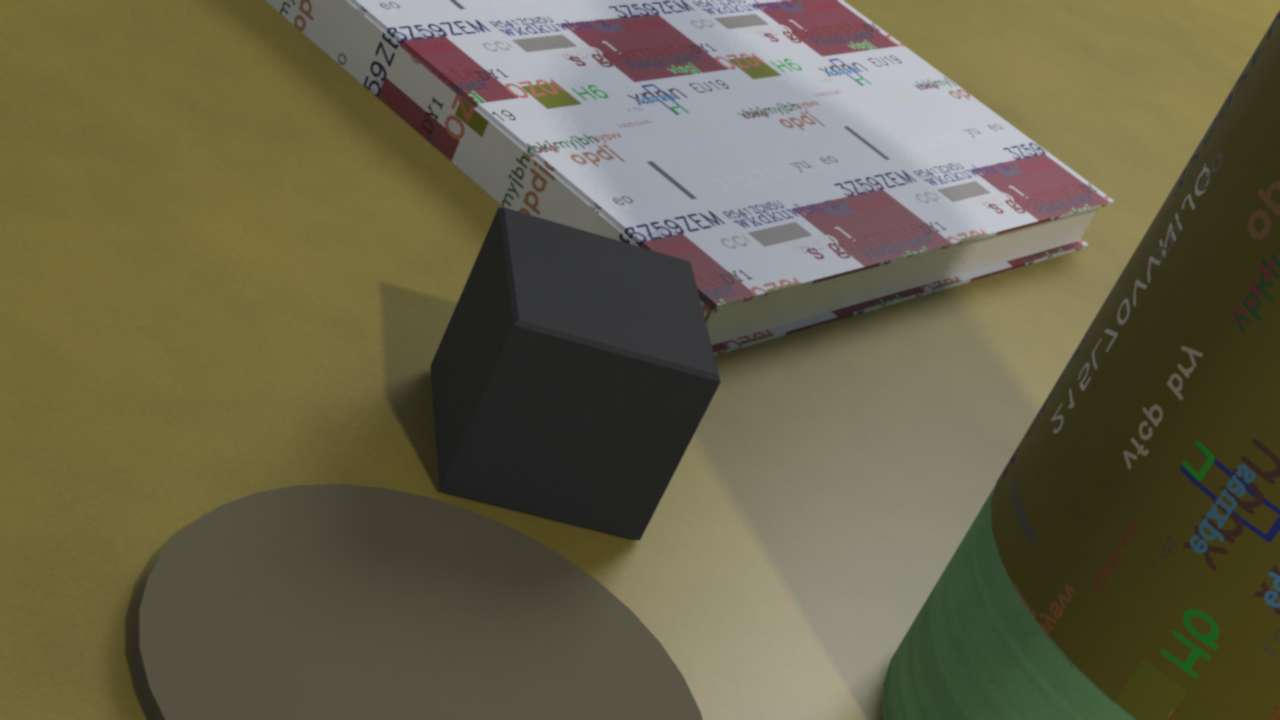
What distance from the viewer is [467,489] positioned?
0.39m

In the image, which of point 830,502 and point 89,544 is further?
point 830,502

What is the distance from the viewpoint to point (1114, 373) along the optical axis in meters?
0.34

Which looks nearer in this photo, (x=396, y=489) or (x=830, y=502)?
(x=396, y=489)

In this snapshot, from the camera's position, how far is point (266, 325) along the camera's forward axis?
1.338ft

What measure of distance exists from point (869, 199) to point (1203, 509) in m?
0.20

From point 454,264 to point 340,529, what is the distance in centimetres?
9.9

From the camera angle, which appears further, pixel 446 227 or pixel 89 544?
pixel 446 227

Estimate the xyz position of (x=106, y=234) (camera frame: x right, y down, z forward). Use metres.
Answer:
(-0.094, -0.022, 0.411)

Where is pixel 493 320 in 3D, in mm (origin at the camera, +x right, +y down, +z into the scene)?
(-24, -6, 383)

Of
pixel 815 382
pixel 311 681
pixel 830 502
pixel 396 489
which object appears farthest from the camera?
pixel 815 382

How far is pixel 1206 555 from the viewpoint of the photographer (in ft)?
1.07

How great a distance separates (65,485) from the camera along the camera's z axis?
0.35 metres

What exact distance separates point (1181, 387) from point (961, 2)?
0.38 m

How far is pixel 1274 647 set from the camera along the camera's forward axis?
326 millimetres

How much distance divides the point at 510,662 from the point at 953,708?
0.230ft

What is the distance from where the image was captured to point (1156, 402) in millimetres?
333

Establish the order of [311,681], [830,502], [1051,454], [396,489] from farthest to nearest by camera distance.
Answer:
[830,502], [396,489], [1051,454], [311,681]

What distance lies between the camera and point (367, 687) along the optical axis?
0.34 meters

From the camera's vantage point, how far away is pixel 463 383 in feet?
1.28

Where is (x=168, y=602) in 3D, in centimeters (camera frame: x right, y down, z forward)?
(-6.7, 3.4, 33.4)

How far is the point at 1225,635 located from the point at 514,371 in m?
0.12

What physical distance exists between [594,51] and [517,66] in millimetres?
28
